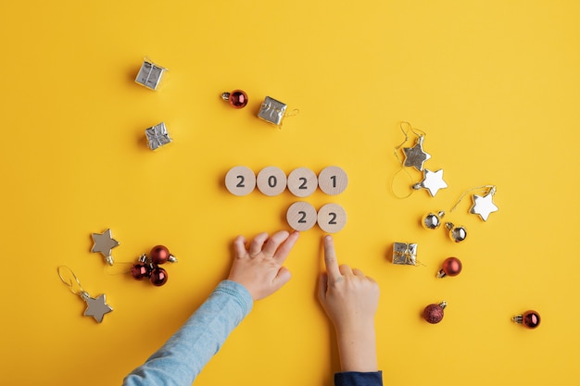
What's the grasp width for the silver star ornament at (105, 244)? Round it. Don't use digits.
=> three centimetres
